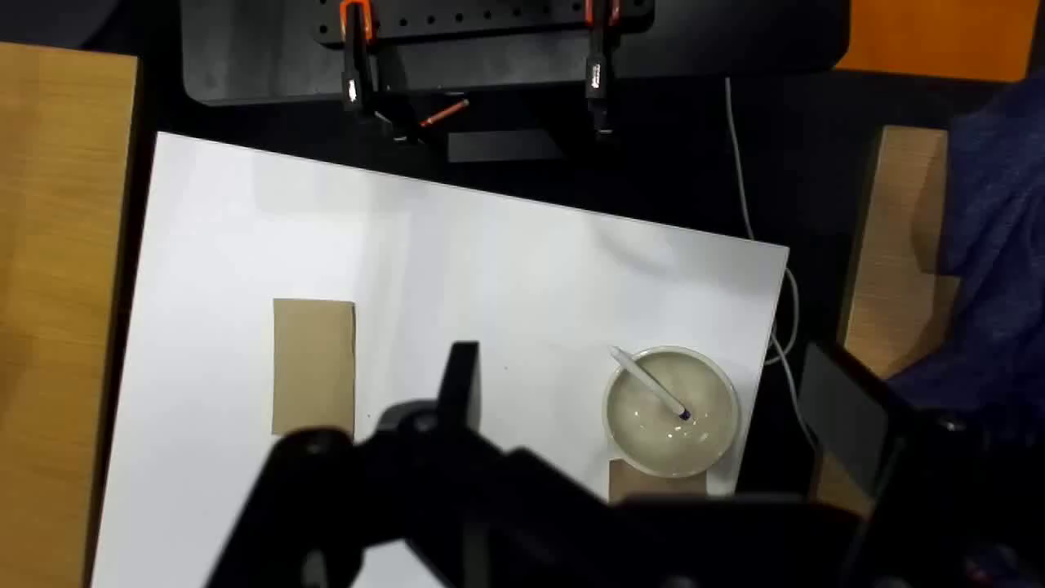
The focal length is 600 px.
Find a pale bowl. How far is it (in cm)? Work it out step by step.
Pixel: (715, 407)
Endpoints: (605, 412), (740, 412)
Span in pixels = 740 - 605 = 135 px
Real span ≈ 13.4 cm
Depth = focal length · real span / span in pixels = 600 · 13.4 / 135 = 59.6 cm
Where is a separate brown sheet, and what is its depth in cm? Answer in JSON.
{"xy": [315, 367], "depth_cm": 70.0}
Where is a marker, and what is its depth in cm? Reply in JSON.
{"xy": [650, 383], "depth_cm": 62.0}
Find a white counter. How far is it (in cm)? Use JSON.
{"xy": [489, 260], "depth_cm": 66.7}
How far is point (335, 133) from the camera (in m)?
1.454
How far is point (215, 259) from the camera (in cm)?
71.6
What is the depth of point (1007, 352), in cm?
56.6
